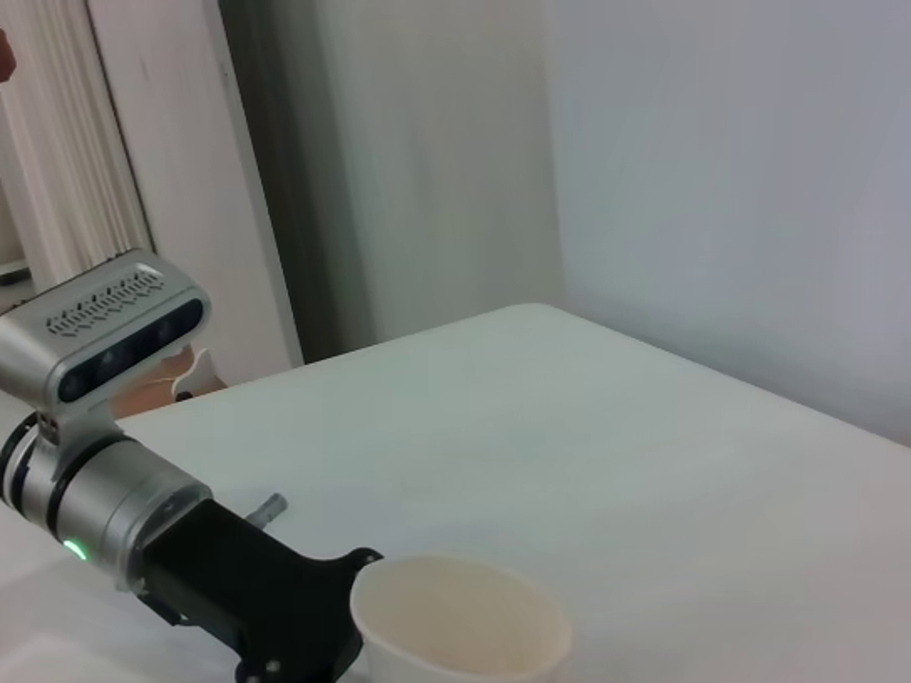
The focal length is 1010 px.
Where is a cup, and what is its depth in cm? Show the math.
Location: (466, 640)
Edge pixels: (372, 679), (553, 679)
Apparent size = 553 - 372 = 181 px
True size ≈ 6.4 cm
Distance from the camera = focal length × true size / apparent size = 1010 × 6.4 / 181 = 35.7 cm
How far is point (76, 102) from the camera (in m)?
2.984
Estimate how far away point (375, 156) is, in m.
1.516
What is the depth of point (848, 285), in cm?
62.2
